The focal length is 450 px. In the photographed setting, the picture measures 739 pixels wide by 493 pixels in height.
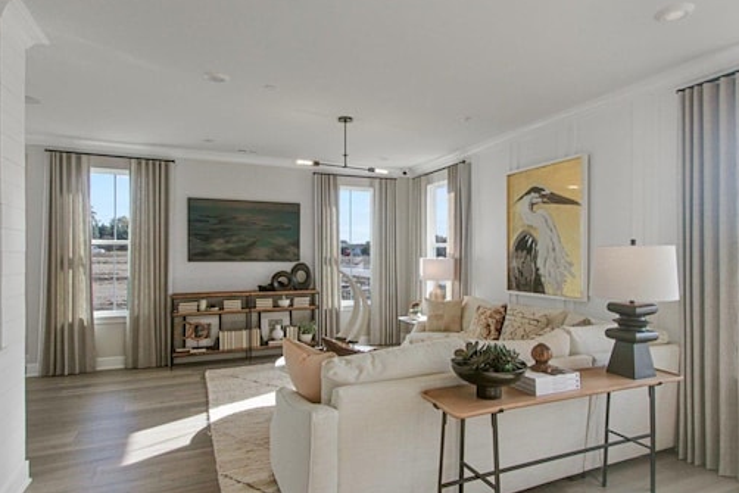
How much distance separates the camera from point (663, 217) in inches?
129

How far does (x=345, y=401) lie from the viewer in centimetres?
208

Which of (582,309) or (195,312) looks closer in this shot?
(582,309)

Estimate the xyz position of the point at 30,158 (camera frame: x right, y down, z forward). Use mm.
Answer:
(-3875, -1008, 5439)

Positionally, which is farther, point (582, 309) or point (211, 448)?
point (582, 309)

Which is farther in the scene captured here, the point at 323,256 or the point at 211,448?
the point at 323,256

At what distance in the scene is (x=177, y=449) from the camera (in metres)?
3.34

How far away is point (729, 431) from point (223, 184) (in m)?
5.94

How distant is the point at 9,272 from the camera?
265 cm

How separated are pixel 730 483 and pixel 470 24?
10.5 ft

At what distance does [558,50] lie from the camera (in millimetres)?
2913

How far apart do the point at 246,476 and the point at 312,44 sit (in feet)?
9.11

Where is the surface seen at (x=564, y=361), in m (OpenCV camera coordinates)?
(1.22, 0.72, 2.71)

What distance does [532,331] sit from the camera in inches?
156

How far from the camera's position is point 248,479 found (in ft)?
9.30

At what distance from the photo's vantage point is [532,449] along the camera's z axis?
2.49 meters

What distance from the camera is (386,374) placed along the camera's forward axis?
2232 millimetres

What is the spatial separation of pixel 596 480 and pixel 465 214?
3499 mm

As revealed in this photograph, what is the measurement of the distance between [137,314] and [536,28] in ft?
17.6

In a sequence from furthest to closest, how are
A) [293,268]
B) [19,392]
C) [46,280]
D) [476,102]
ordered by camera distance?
[293,268] → [46,280] → [476,102] → [19,392]

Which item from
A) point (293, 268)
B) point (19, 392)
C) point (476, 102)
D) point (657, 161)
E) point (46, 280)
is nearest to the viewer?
point (19, 392)

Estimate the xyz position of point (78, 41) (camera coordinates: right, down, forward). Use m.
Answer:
(-1.82, -1.29, 2.99)

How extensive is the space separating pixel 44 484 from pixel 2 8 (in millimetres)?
2745
